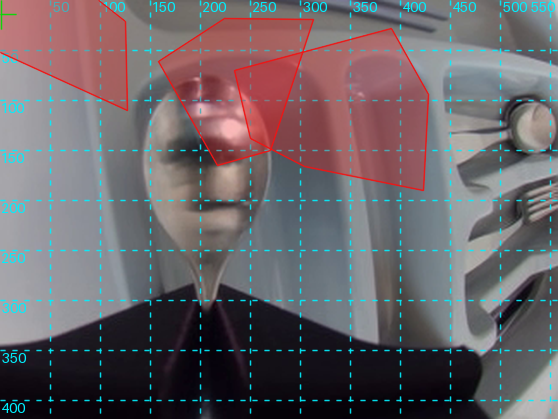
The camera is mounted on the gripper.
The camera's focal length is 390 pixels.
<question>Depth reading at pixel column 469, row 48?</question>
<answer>15.2 cm.</answer>
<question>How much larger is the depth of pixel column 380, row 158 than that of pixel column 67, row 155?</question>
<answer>4.5 cm.</answer>
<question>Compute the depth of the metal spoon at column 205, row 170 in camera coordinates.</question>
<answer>8.1 cm.</answer>
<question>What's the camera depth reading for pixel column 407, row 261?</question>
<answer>15.8 cm.</answer>
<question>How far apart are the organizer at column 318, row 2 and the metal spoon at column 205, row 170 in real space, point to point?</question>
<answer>12.7 cm.</answer>
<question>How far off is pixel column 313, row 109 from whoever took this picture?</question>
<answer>11.8 cm.</answer>
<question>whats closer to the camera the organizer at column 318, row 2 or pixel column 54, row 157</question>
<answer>Pixel column 54, row 157.</answer>
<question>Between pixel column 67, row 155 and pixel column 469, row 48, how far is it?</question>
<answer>17.1 cm.</answer>
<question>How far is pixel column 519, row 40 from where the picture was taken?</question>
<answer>27.5 cm.</answer>
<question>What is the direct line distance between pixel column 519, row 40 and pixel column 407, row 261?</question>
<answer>26.0 cm.</answer>
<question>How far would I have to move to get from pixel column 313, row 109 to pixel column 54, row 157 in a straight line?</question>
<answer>8.5 cm.</answer>
